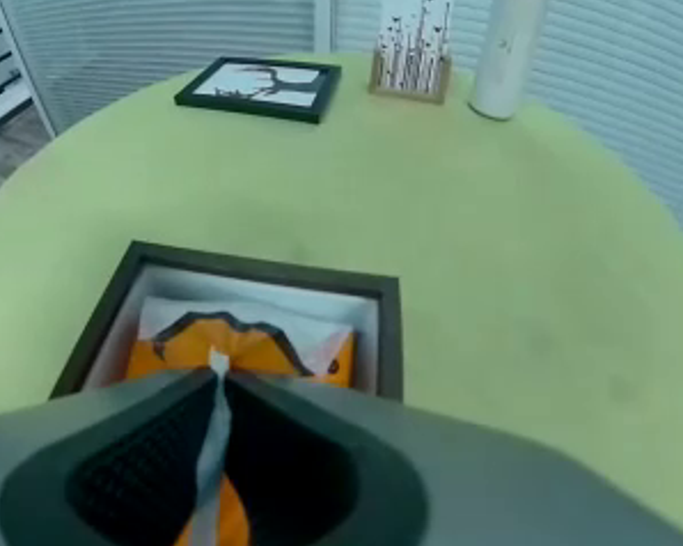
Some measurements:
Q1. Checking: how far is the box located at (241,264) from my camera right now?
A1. ~16.8 cm

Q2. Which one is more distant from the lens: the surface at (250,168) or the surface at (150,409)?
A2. the surface at (250,168)

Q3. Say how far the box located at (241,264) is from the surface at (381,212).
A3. ~17.2 cm

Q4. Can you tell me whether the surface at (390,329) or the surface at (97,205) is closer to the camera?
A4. the surface at (390,329)

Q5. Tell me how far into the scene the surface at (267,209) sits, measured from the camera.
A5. ~29.3 cm

